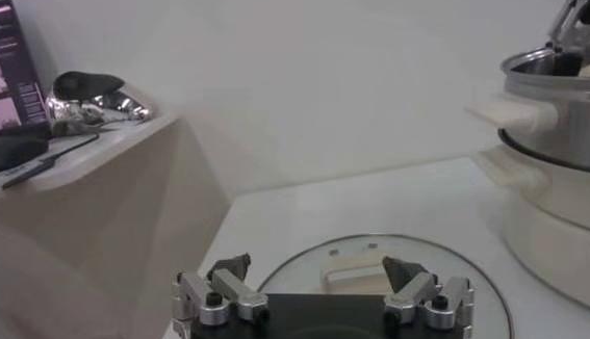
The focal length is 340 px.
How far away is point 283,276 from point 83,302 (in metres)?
0.753

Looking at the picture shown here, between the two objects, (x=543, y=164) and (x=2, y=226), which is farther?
(x=2, y=226)

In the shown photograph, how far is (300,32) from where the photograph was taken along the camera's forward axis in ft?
2.013

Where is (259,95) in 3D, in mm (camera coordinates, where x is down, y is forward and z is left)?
(-142, 663, 67)

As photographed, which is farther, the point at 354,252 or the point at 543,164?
the point at 354,252

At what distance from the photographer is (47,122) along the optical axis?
26.73 inches

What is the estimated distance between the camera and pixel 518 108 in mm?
294

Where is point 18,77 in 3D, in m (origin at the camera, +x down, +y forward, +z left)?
(-0.176, 0.669, 0.529)

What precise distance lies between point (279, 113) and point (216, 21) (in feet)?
0.648

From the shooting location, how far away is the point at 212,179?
74.2 centimetres

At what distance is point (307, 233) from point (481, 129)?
0.400 meters

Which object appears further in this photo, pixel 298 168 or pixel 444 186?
pixel 298 168

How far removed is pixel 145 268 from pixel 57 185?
51.2 cm

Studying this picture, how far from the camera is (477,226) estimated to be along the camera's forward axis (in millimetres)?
464

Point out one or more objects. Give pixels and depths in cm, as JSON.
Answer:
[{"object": "cover", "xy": [490, 318], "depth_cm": 32.4}, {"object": "steamer", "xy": [579, 110], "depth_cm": 25.7}]

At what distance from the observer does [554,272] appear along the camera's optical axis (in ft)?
1.075

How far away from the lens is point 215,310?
0.466ft

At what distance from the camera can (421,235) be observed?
47.3 centimetres
